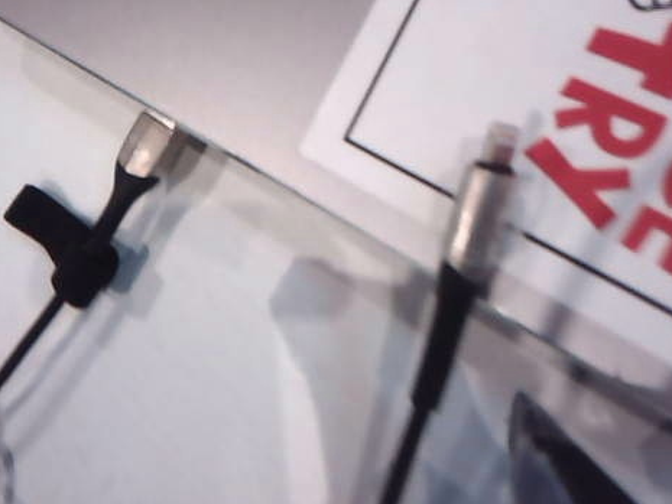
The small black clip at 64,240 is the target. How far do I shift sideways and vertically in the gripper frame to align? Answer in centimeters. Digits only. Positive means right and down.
(-5.9, 2.9)
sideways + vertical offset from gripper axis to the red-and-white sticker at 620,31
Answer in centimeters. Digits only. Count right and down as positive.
(6.3, -4.4)
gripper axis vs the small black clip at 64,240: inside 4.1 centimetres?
nope
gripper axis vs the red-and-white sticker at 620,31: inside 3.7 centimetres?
nope
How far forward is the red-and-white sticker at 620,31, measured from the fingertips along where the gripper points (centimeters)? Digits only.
4.6
